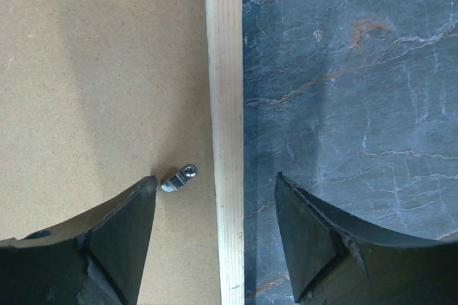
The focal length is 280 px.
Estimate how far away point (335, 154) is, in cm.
15.1
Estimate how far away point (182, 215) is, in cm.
16.4
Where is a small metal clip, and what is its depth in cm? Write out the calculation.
Location: (187, 172)
Opposite edges: (163, 190), (196, 167)
Span in pixels = √((196 - 163)² + (190 - 167)²) = 40 px
True span ≈ 2.3 cm
Distance from the camera = focal length × true span / span in pixels = 280 × 2.3 / 40 = 16.1 cm
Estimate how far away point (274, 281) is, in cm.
18.8
